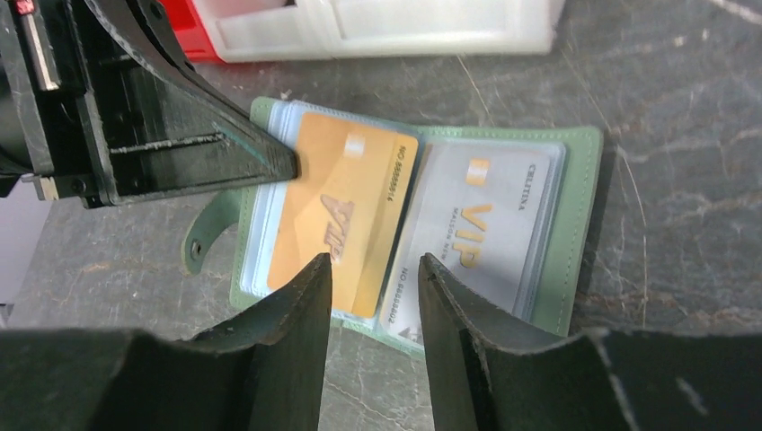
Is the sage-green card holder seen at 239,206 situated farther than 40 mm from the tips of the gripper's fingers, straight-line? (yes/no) Yes.
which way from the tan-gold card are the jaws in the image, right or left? right
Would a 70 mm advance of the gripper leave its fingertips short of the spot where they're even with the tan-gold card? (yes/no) No.
